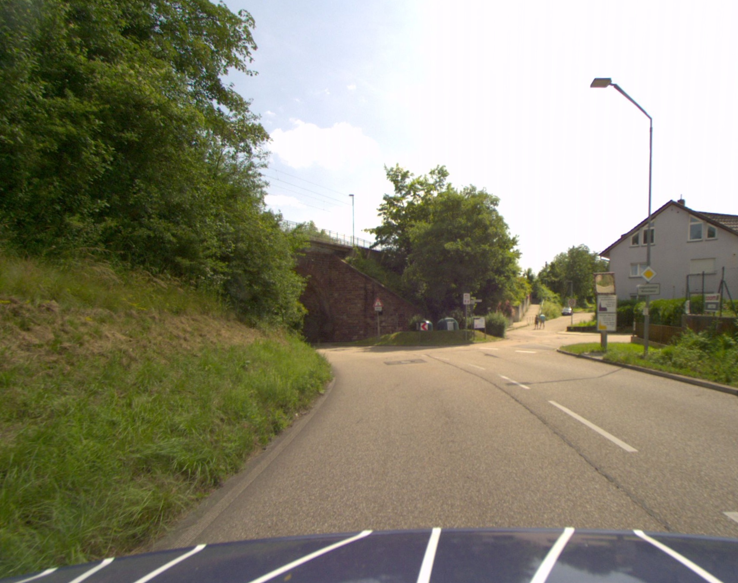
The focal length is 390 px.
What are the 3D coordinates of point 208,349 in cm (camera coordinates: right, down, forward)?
(-300, 117, 823)

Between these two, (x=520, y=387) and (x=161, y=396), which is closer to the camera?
(x=161, y=396)

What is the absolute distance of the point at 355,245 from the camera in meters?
38.9

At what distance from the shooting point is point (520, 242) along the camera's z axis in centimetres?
4640

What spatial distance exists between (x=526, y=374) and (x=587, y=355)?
4.37 m

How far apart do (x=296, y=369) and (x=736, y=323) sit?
1136 centimetres

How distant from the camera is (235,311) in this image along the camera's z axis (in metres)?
13.0

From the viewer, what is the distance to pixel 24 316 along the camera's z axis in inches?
214

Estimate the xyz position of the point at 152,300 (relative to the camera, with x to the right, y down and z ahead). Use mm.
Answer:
(-3792, 226, 7952)

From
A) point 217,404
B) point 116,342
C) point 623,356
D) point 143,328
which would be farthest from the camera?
point 623,356

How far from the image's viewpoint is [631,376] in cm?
918

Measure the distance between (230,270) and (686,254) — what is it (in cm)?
3537

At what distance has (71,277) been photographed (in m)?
6.99

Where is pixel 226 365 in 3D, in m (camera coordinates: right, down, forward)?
(-2.50, 1.38, 7.67)

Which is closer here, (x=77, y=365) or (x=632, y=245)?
(x=77, y=365)

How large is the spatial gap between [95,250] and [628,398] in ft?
33.4

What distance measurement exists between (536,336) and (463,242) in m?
9.12

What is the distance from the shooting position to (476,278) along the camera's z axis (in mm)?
31065

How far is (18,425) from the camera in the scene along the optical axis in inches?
143

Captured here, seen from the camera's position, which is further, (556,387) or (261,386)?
(556,387)

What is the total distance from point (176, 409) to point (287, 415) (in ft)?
6.39

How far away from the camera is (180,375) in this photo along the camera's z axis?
6109 mm

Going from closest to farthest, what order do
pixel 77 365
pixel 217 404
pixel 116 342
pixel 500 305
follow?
1. pixel 77 365
2. pixel 217 404
3. pixel 116 342
4. pixel 500 305
